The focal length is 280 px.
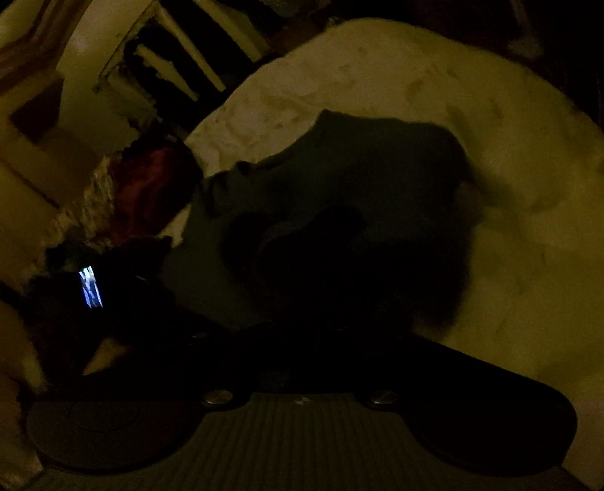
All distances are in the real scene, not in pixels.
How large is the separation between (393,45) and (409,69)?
12.7cm

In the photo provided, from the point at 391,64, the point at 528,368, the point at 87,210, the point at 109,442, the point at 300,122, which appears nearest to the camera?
the point at 109,442

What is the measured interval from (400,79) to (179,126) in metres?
2.109

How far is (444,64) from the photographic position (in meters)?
0.275

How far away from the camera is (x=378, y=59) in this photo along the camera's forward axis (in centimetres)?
39.4

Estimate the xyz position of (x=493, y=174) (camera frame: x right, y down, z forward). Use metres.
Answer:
(0.148, -0.060, 0.183)

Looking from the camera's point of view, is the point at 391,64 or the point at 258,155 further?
the point at 258,155

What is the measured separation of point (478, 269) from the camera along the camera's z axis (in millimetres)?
156

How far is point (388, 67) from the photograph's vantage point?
0.358m

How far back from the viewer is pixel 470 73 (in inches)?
9.51

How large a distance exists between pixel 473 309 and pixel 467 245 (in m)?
0.045

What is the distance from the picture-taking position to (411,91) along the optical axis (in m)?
0.292

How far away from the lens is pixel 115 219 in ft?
2.177

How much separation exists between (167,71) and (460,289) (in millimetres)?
2291

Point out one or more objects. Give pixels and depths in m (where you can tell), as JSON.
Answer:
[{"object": "small lit screen", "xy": [90, 288]}, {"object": "bed", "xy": [510, 158], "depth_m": 0.180}, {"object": "dark garment", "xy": [359, 181]}]

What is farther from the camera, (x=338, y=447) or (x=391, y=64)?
(x=391, y=64)

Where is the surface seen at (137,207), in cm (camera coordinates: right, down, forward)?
(-44.6, -11.3, 63.8)

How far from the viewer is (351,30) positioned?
620 mm
